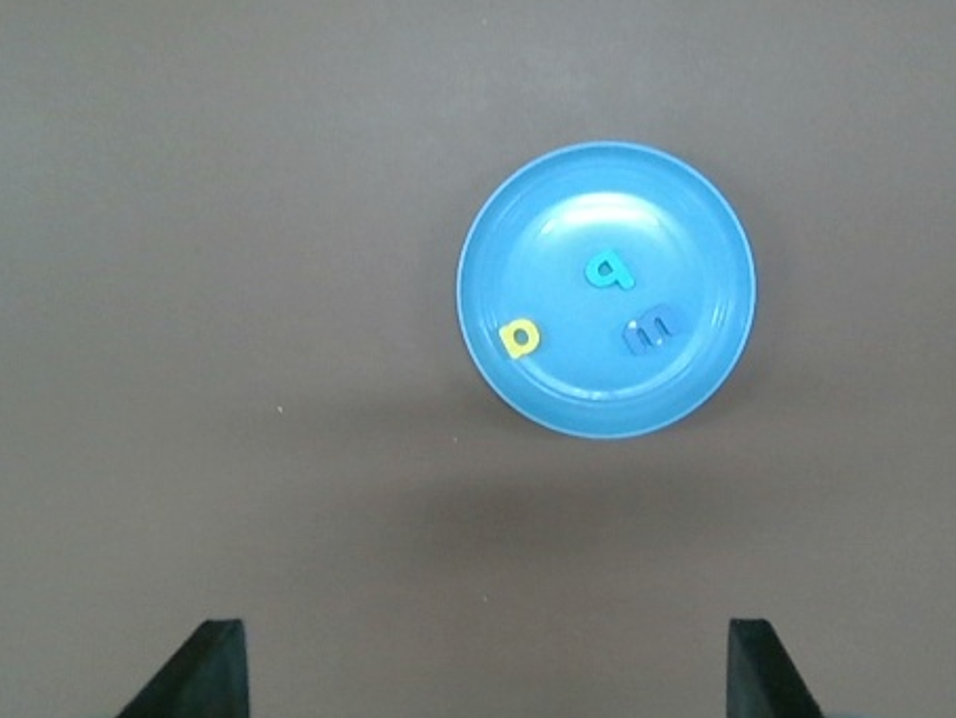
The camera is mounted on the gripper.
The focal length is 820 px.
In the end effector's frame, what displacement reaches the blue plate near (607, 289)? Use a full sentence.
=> The arm brings its fingertips to the blue plate near (607, 289) by translating the gripper 2.2 inches to the right, 2.1 inches up and 15.8 inches forward.
